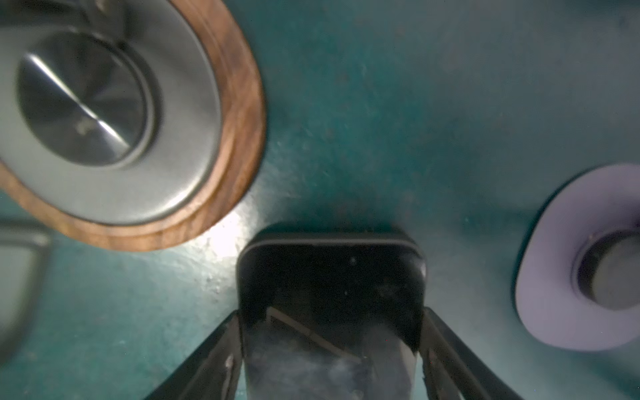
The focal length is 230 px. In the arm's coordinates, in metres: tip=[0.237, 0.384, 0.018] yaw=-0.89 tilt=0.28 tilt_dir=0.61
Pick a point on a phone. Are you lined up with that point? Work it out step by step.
Phone: pixel (332, 292)
Spot straight below the gripper: (327, 321)
Gap right in the picture ≈ 0.002 m
Gap up in the picture ≈ 0.017 m
Picture right, in the arm's axes = (cos(yaw), sin(yaw)) = (cos(-0.89), sin(-0.89)) = (0.629, -0.777)
Picture up, in the arm's axes = (-sin(yaw), cos(yaw)) = (0.777, 0.629)
Move = gap right · picture right + gap up · picture up = 0.002 · (0.629, -0.777) + 0.017 · (0.777, 0.629) = (0.014, 0.009) m
Target = tip + move = (0.237, 0.384) + (0.014, 0.009) = (0.251, 0.393) m
Length of the move = √(0.014² + 0.009²) = 0.017 m
Lined up (within 0.02 m)? 0.017 < 0.02, so yes
